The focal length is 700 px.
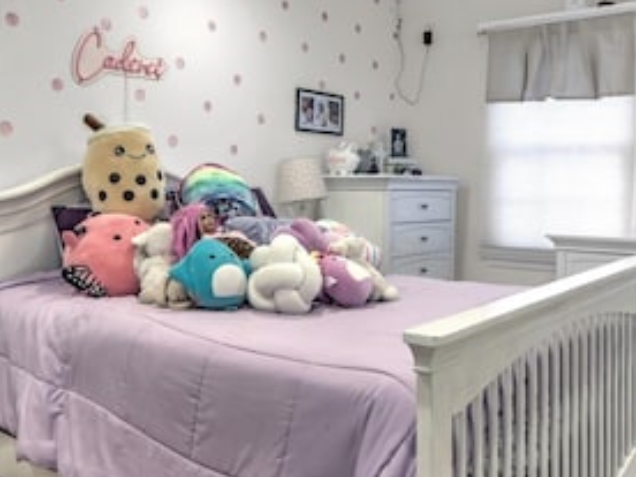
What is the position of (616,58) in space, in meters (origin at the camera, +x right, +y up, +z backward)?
(1.70, 1.03, -3.88)

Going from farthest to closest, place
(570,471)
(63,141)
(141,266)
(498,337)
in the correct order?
(63,141)
(141,266)
(570,471)
(498,337)

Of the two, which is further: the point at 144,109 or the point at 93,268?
the point at 144,109

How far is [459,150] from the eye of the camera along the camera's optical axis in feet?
15.2

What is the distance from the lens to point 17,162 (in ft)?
9.09

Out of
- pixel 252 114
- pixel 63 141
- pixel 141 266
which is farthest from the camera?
pixel 252 114

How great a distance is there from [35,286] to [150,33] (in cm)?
131

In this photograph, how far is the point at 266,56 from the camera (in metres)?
3.80

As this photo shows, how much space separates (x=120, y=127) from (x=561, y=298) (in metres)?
1.88

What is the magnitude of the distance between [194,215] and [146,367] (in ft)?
2.57

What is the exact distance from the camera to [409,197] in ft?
13.3

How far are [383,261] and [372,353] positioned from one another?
2.30 metres

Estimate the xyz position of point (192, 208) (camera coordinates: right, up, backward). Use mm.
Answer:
(-459, 118, -2579)

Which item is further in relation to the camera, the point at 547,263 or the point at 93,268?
the point at 547,263

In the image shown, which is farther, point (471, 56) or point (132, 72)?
point (471, 56)

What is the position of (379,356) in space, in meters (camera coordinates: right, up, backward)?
(0.14, -0.26, -1.61)

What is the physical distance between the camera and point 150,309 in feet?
7.18

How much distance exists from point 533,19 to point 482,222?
1.31 meters

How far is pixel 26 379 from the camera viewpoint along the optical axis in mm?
2254

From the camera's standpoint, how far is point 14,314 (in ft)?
7.68

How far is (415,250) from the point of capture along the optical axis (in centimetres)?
413

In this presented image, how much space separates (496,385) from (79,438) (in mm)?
1218

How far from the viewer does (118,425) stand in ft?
6.36
